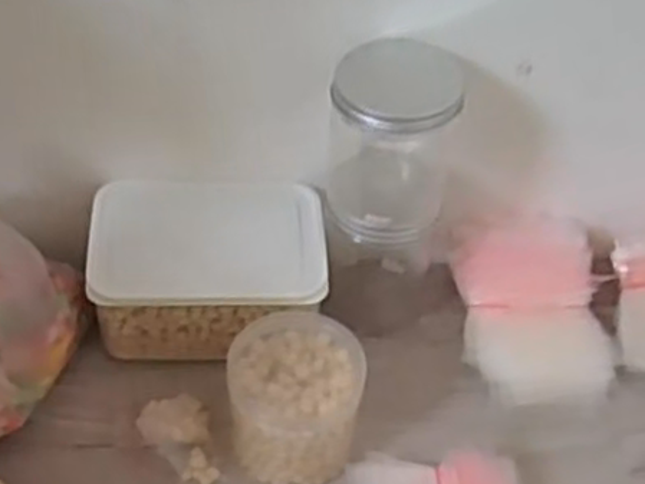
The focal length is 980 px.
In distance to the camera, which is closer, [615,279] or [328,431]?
[328,431]

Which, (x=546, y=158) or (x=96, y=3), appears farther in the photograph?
(x=546, y=158)

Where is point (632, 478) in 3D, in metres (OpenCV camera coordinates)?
(0.219, 0.171, 0.745)

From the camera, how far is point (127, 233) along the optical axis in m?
0.761

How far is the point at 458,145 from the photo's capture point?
76.3 cm

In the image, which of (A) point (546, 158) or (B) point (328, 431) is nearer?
(B) point (328, 431)

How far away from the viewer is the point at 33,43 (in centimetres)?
72.4

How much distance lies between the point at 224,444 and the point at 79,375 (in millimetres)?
140

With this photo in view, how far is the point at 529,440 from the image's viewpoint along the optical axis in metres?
0.759

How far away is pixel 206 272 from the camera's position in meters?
0.755

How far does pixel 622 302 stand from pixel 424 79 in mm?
269

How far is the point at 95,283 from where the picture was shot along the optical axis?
0.741 meters

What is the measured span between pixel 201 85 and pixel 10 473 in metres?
0.330

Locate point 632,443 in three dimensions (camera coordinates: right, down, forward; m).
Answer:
(0.224, 0.149, 0.765)

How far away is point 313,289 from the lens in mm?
751

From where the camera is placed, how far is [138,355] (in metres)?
0.777

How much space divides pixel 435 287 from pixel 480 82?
0.585ft

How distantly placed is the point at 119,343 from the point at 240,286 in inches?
4.40

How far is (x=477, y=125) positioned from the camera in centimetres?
76.6

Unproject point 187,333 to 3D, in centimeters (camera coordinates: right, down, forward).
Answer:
(-10.7, 7.3, 77.1)

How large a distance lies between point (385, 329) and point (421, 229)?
103 mm
